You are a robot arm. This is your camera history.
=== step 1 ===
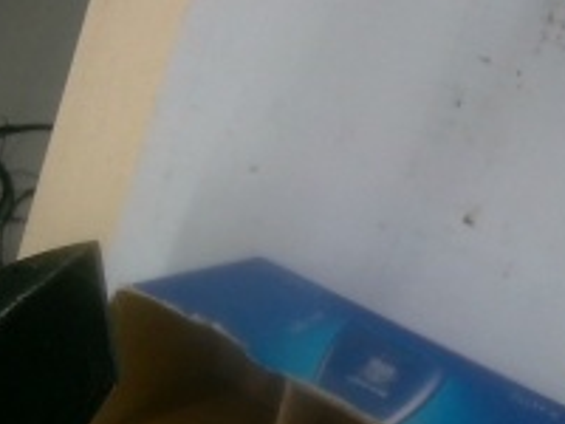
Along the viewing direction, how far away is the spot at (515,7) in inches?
~15 in
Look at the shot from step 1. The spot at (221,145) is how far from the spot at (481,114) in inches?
~7 in
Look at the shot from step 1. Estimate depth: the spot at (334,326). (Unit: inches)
~14 in
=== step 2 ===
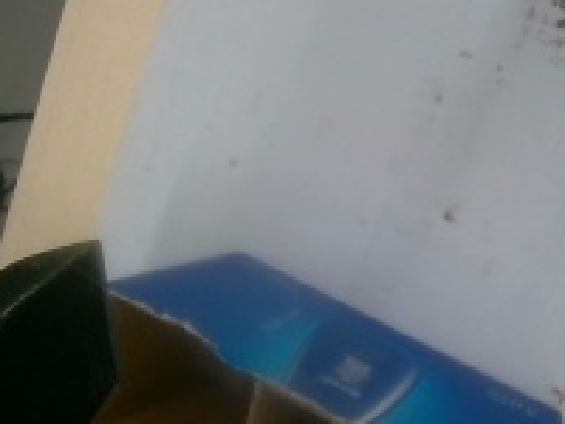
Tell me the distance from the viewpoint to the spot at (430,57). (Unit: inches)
~15 in
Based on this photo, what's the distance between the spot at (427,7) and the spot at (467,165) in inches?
~4 in
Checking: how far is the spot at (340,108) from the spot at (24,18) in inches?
~42 in
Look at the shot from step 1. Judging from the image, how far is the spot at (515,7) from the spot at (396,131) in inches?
~4 in
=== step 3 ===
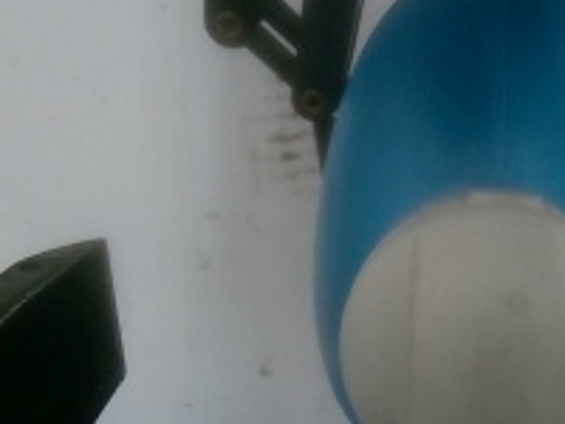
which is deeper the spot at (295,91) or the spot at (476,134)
The spot at (295,91)
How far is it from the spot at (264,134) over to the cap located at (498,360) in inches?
~13 in
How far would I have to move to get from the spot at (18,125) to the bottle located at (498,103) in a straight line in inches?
~15 in
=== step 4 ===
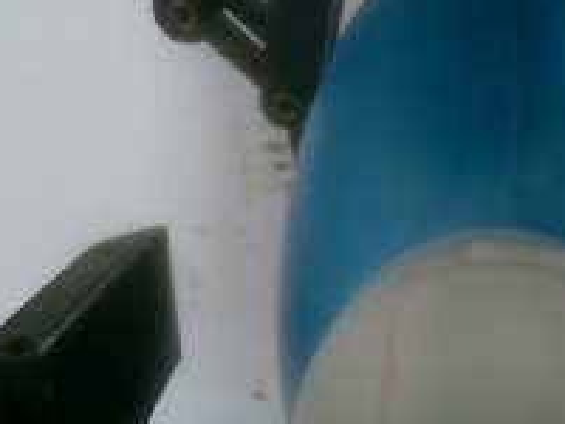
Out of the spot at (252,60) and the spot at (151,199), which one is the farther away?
The spot at (151,199)
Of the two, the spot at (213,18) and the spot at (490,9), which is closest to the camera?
The spot at (490,9)
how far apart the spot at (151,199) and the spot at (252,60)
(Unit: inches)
~11 in
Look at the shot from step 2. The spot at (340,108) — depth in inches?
~16 in
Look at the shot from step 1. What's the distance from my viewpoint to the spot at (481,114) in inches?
~15 in
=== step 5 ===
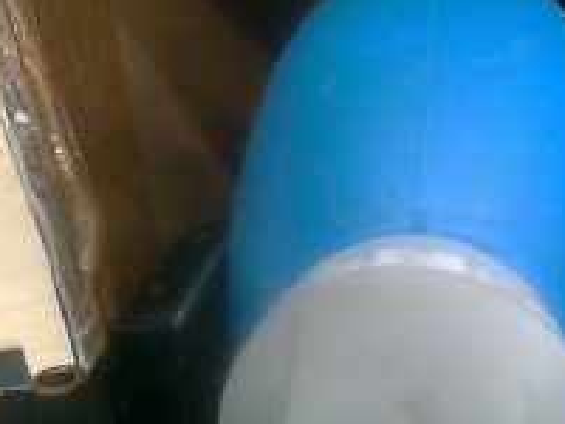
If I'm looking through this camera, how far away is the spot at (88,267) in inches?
~3 in
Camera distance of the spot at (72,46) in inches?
~4 in
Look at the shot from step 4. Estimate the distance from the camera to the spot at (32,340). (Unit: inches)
~3 in
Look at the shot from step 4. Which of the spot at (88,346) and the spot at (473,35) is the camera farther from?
The spot at (88,346)
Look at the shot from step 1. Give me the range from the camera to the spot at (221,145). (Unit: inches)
~18 in
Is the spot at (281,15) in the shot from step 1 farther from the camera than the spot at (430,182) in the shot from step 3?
Yes
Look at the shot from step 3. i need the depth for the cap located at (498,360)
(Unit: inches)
~2 in
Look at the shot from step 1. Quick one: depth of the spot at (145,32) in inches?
~19 in
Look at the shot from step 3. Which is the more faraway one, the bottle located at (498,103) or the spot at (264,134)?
The spot at (264,134)
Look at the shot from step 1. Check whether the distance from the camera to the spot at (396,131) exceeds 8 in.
Yes
